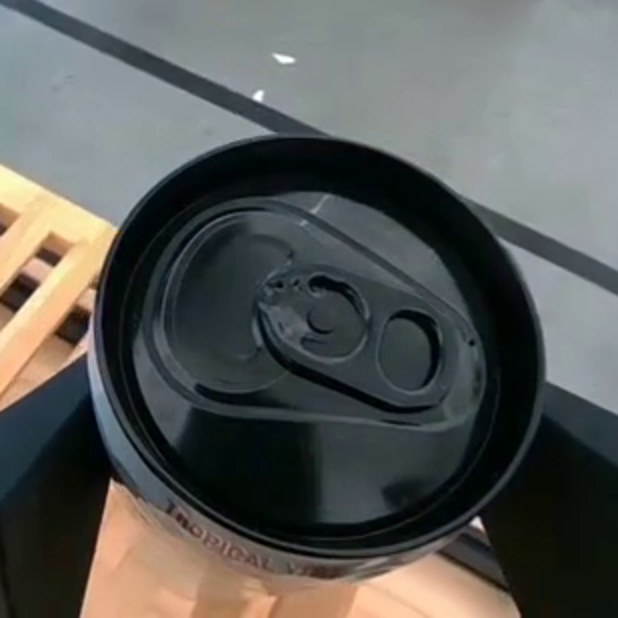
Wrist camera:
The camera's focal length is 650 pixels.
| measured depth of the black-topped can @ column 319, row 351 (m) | 0.079 |
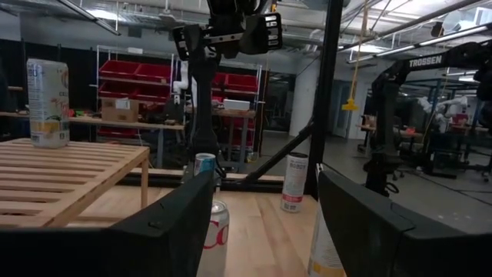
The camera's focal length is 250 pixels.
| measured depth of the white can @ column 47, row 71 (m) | 0.420 |
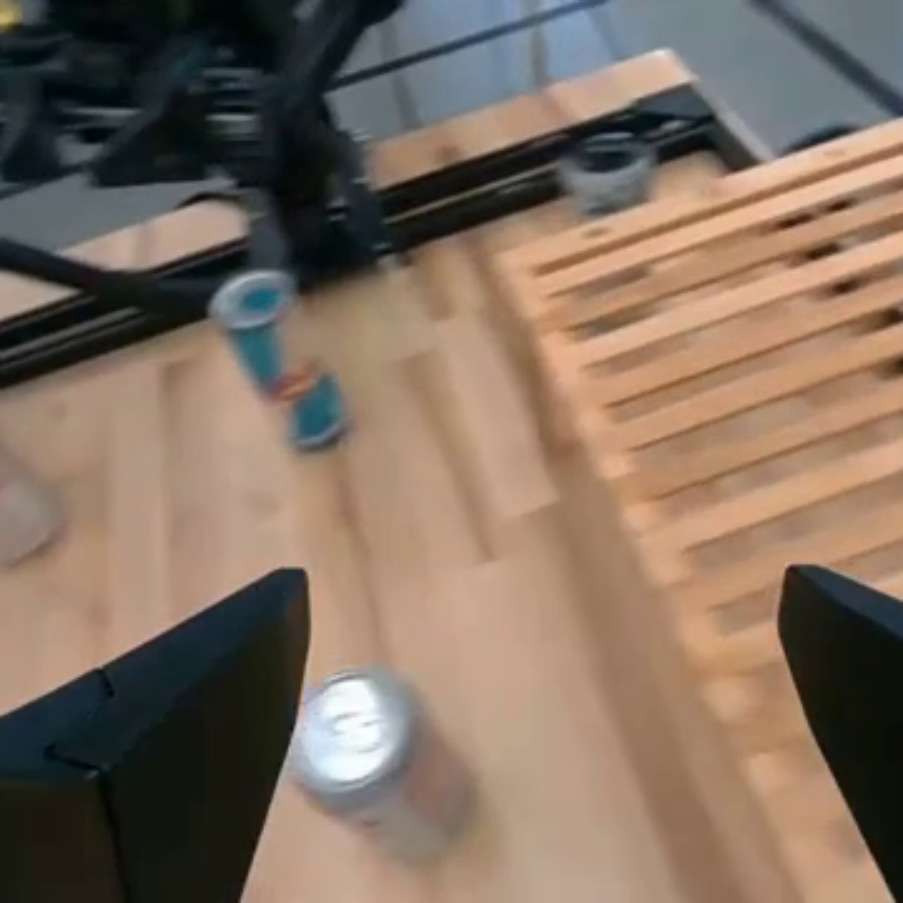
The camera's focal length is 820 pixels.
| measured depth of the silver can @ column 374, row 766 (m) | 0.337 |
